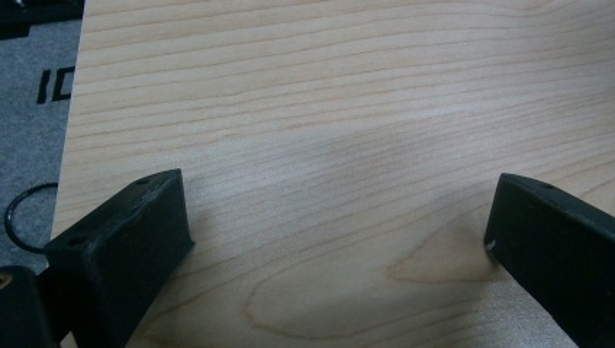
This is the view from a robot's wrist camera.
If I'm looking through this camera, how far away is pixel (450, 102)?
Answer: Approximately 0.117m.
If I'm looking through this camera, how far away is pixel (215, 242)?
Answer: Approximately 0.095m.
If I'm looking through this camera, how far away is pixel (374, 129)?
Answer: Approximately 0.112m.
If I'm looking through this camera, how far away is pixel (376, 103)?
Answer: Approximately 0.117m.
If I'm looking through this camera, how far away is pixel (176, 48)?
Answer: Approximately 0.127m.
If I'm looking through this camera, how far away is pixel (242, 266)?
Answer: Approximately 0.092m.
